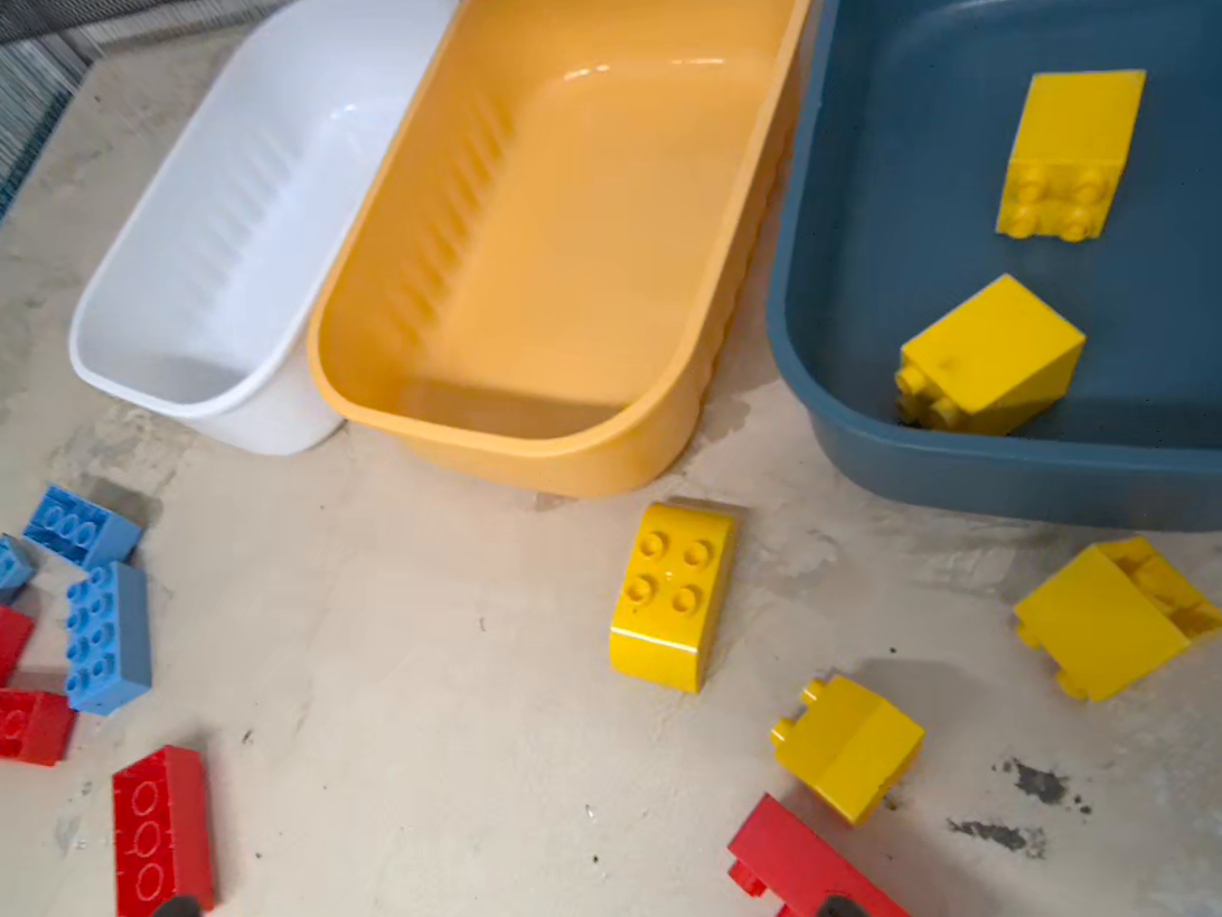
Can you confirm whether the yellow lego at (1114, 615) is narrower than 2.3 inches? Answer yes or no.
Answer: Yes.
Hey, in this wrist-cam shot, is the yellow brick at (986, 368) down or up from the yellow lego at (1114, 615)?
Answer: Up.
